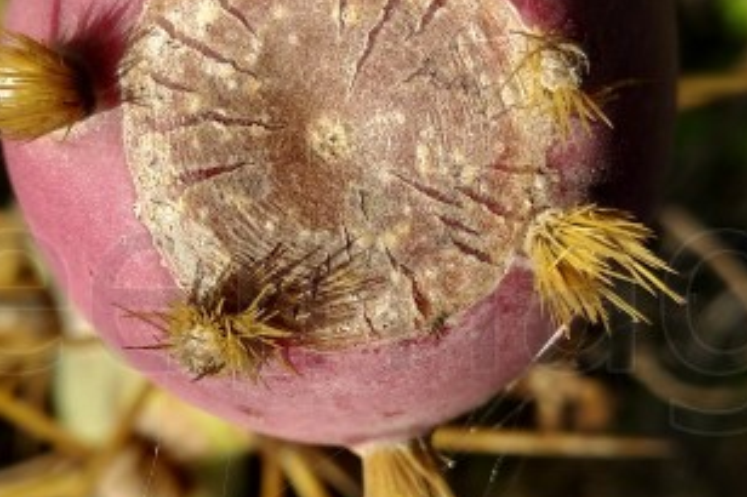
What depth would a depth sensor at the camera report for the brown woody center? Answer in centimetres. 15.9
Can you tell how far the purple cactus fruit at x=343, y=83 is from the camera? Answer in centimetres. 15.9
